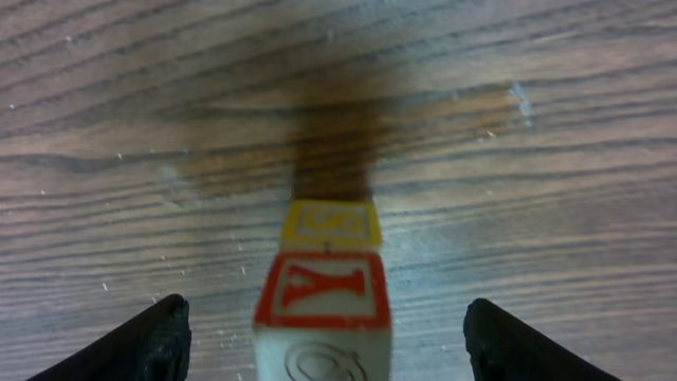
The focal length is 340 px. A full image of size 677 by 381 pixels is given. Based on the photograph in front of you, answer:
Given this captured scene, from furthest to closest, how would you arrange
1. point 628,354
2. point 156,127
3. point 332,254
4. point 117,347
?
point 628,354 > point 156,127 > point 332,254 > point 117,347

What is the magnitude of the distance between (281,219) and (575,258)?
0.115 m

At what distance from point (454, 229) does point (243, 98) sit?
0.089 meters

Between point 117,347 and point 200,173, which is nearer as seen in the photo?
point 117,347

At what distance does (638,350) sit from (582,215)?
7.5 cm

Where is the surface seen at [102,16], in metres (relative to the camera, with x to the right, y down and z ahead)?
(-0.072, -0.053, 0.105)

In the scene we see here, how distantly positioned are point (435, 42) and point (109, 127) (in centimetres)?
11.2

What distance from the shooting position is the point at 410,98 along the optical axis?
0.112 metres

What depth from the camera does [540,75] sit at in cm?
10.9

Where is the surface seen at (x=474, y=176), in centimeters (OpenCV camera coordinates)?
(4.9, -0.5, 12.1)

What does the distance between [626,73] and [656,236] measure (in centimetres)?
6.5

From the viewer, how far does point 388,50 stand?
10.7cm

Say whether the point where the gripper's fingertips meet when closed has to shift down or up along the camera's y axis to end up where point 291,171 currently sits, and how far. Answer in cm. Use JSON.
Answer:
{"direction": "up", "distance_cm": 4.1}

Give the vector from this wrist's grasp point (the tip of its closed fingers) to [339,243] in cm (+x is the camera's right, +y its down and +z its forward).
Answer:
(0.1, -1.9, 0.4)

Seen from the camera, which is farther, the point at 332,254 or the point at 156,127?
the point at 156,127

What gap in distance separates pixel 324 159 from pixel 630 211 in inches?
4.49

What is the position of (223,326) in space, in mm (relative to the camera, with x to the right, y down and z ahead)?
(-48, 59, 147)

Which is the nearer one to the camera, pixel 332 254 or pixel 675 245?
pixel 332 254

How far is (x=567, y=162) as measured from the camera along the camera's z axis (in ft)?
0.390

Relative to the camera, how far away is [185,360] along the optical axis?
9.5 centimetres

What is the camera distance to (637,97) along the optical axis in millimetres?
111

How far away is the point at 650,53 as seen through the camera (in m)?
0.106

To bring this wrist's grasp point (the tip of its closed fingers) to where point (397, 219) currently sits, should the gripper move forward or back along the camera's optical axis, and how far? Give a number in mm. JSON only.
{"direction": "forward", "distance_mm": 33}

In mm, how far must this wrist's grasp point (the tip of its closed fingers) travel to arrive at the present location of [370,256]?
19

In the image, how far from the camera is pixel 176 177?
4.85 inches

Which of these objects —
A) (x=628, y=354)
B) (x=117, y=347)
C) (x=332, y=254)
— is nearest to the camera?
(x=117, y=347)

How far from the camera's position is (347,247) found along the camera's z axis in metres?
0.098
